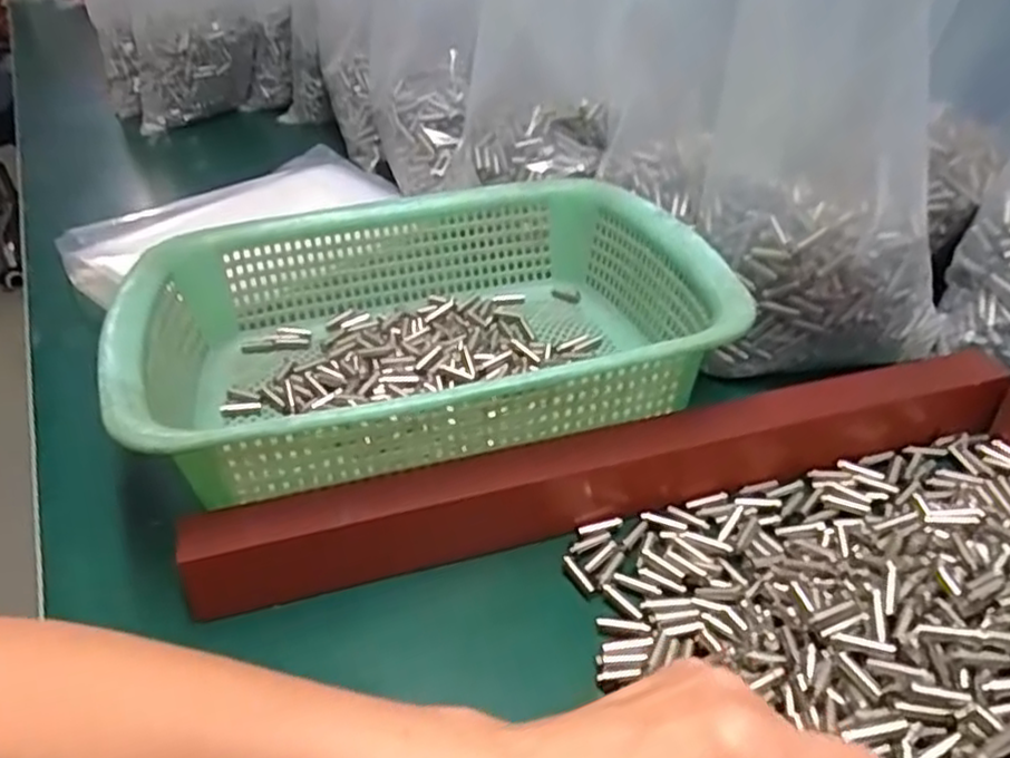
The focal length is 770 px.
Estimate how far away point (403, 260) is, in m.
0.382
